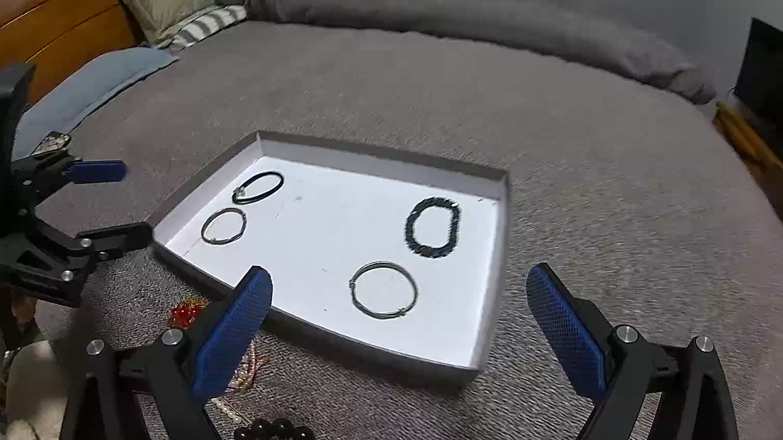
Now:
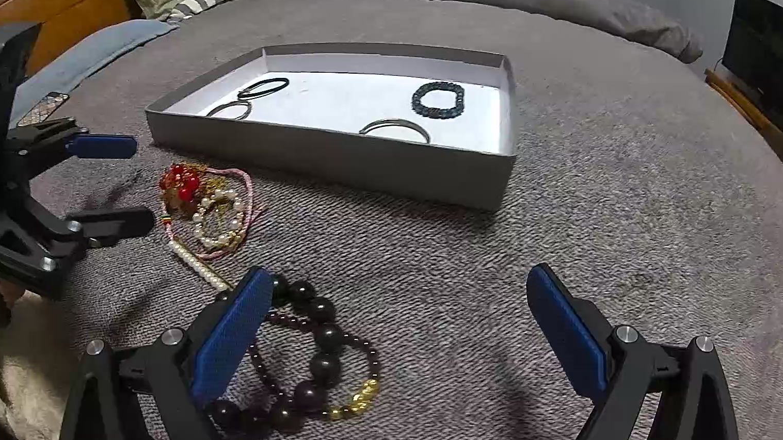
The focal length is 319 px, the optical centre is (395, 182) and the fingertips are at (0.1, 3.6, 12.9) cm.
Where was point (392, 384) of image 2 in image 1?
out of view
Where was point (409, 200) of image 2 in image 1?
[391, 370]
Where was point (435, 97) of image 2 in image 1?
[429, 224]
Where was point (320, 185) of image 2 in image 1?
[313, 347]
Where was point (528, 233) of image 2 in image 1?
[493, 399]
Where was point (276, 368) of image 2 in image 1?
out of view
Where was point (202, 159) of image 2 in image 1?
[204, 293]
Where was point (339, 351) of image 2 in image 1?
out of view
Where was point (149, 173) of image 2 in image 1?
[155, 294]
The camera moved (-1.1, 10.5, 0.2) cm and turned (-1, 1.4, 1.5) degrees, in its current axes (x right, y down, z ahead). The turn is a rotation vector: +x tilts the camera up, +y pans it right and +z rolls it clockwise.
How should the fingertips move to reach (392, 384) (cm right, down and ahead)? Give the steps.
In image 1: out of view, so can't triangulate
Depth ≈ 11.9 cm
Right of the camera ≈ -0.1 cm
Down from the camera ≈ 8.9 cm
From the fingertips = (right, down, depth) - fingertips = (-0.1, 8.9, 11.9) - (0.1, 3.6, 12.9) = (-0.2, 5.3, -1.0) cm
Would the fingertips close on that exact spot? no
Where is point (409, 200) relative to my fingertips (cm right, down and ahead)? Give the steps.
In image 1: (391, 370)
Lens distortion: too large to triangulate
Depth ≈ 17.8 cm
Right of the camera = (x - centre x) * depth / focal length = (409 - 395) * 17.8 / 319 = 0.8 cm
Down from the camera = (y - centre y) * depth / focal length = (200 - 182) * 17.8 / 319 = 1.0 cm
From the fingertips = (right, down, depth) - fingertips = (0.8, 1.0, 17.8) - (0.1, 3.6, 12.9) = (0.7, -2.6, 4.9) cm
Would the fingertips close on that exact spot? no
